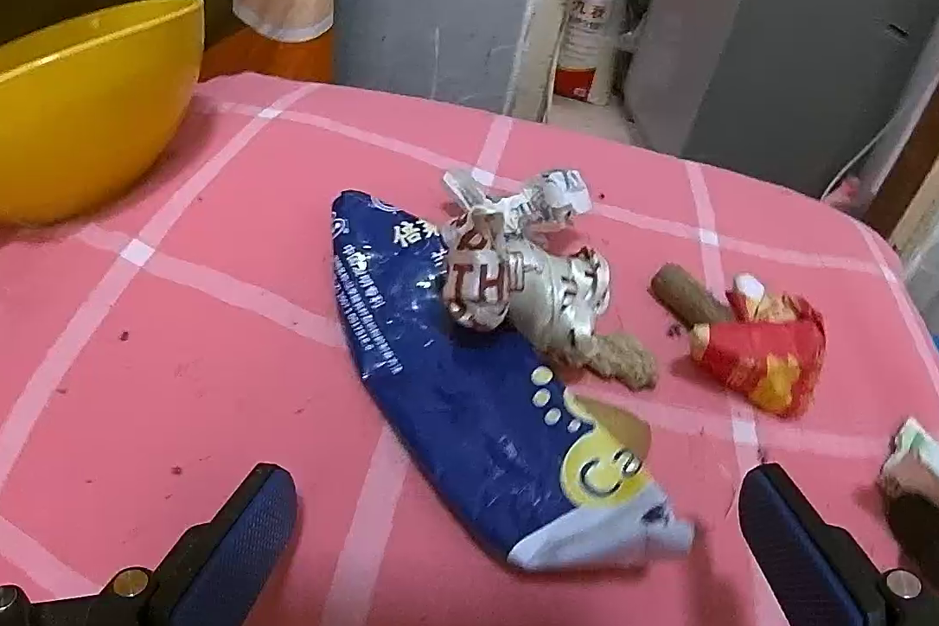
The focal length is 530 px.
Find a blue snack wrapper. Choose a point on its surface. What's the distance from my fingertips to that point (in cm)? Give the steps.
Where the fingertips would meet: at (512, 455), depth ≈ 13.1 cm
Blue snack wrapper: at (521, 462), depth ≈ 12.3 cm
Ahead = object depth − fingertip depth = 12.3 − 13.1 = -0.8 cm
Right of the fingertips ≈ 0.2 cm
Down from the fingertips ≈ -0.1 cm
Straight-line distance = √(ahead² + right² + down²) = √((-0.8)² + 0.2² + (-0.1)²) = 0.8 cm
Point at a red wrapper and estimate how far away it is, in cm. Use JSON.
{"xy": [771, 360], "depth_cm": 15.3}
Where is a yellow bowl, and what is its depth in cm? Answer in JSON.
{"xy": [94, 123], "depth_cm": 12.7}
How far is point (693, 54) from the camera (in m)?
0.995
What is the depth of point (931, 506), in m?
0.120
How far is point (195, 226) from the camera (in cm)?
16.3
